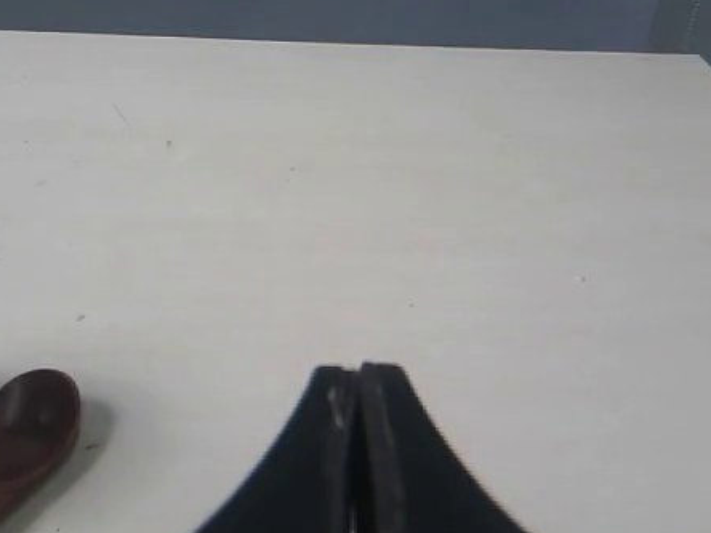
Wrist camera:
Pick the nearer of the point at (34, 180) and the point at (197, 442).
The point at (197, 442).

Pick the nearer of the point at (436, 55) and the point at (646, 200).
The point at (646, 200).

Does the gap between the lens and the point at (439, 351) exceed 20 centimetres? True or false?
True.

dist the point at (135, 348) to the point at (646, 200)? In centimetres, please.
31.9 centimetres.

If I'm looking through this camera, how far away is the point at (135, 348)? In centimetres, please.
37.0 centimetres.

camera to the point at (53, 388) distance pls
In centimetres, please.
33.0 centimetres.

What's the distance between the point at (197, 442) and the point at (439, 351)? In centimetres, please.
12.0 centimetres.

